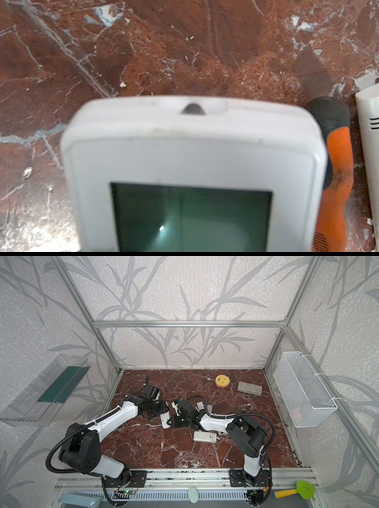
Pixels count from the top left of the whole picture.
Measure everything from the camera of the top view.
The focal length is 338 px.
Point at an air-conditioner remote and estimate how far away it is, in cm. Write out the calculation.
Pixel: (191, 178)
Edges: (78, 239), (312, 239)
Apparent size = 312 - 78 = 234 px
True size ≈ 5.3 cm
Distance = focal length × true size / apparent size = 338 × 5.3 / 234 = 7.7 cm
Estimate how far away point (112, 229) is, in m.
0.08
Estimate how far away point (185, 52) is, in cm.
17.9
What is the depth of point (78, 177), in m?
0.07
